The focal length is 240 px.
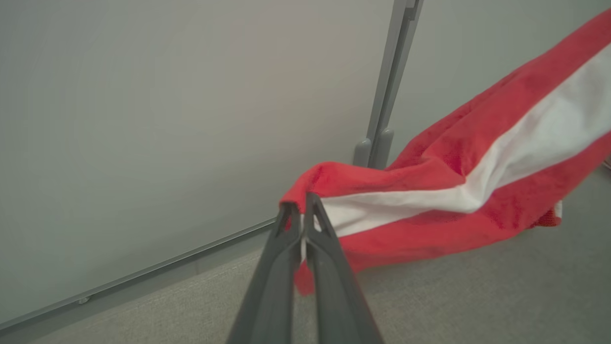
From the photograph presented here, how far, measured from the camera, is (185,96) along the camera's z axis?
0.308 m

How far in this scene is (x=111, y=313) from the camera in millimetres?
234

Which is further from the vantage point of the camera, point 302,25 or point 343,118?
point 343,118

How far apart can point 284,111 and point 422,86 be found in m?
0.342

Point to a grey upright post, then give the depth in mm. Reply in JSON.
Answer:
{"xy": [387, 81], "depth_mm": 484}

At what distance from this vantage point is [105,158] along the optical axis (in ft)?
1.009

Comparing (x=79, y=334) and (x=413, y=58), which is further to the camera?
(x=413, y=58)

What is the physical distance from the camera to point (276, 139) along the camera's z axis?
42.5 cm

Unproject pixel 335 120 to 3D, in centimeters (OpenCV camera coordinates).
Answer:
(5.6, -9.9, 46.7)

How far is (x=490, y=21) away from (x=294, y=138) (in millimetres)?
483

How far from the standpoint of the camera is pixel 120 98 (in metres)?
0.275

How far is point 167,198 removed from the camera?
39.6 cm

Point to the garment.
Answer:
[461,156]

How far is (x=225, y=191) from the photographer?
44.7 cm

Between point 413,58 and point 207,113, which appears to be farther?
point 413,58

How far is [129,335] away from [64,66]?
0.271 meters

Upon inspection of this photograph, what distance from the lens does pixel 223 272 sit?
26.6cm

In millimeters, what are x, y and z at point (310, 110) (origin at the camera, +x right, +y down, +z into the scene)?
(8, -106, 421)

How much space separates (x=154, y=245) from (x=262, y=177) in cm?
23.6
